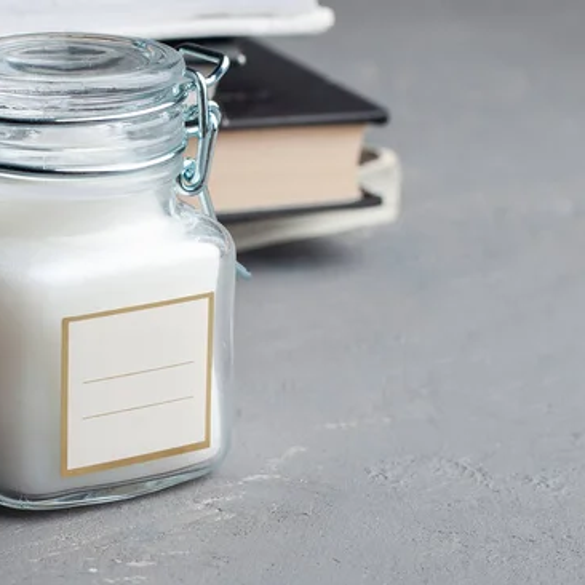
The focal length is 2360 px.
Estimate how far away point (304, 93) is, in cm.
60.6
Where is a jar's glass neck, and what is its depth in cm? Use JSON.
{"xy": [75, 195], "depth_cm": 44.4}
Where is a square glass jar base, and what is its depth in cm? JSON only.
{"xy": [51, 501], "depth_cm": 45.3}
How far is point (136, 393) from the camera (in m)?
0.453
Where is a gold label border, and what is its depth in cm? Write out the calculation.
Pixel: (66, 389)
Endpoints: (67, 477), (210, 291)
Span in the image = sqrt((210 - 67)^2 + (477 - 291)^2) = 235 px
Real span ≈ 4.6 cm
Distance = focal length * real span / span in the image = 2360 * 4.6 / 235 = 46.2 cm
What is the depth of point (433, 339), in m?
0.553
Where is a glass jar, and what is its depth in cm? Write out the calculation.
Pixel: (66, 274)
Endpoints: (59, 507), (72, 34)
Span in the image = sqrt((72 - 59)^2 + (507 - 34)^2) = 473 px
Real span ≈ 9.0 cm
Distance = focal length * real span / span in the image = 2360 * 9.0 / 473 = 44.9 cm
